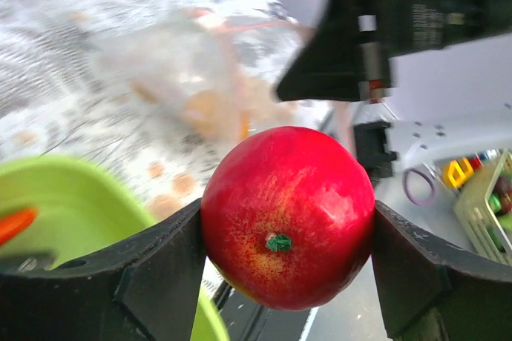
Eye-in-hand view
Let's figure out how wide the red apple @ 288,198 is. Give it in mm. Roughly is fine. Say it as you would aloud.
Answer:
Sixty-eight millimetres.
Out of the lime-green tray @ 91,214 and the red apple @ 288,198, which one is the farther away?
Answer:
The lime-green tray.
